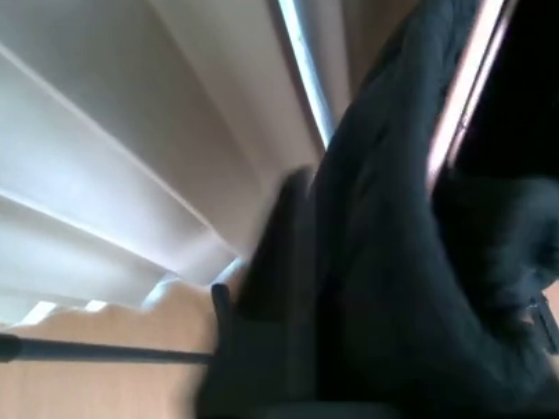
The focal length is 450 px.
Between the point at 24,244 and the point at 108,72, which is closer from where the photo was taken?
the point at 108,72

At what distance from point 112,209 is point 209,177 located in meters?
0.161

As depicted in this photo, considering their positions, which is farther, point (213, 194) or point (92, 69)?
point (213, 194)

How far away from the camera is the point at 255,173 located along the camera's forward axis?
779mm

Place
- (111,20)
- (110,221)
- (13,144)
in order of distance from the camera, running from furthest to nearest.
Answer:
(110,221) → (13,144) → (111,20)

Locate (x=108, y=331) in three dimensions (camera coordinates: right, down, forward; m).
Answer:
(-0.476, 0.343, 1.303)

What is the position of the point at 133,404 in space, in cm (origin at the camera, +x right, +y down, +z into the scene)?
(-37.9, 51.2, 120.6)

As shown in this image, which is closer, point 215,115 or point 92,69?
point 92,69

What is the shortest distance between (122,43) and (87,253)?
0.595 m

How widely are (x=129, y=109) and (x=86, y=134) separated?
72 mm

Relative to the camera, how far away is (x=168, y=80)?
527mm

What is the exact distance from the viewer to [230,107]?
23.69 inches

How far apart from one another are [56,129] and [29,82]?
0.263ft

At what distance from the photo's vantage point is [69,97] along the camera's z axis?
496 mm

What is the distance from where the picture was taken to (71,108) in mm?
514

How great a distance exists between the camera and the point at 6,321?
1.321 metres

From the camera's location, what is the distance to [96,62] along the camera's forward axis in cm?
47.0

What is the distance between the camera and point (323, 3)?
0.448 m

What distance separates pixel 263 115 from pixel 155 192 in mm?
239

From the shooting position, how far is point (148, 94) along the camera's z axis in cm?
53.5

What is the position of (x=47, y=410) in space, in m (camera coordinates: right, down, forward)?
(-0.619, 0.541, 1.257)

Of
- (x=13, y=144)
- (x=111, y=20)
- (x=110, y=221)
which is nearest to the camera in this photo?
(x=111, y=20)
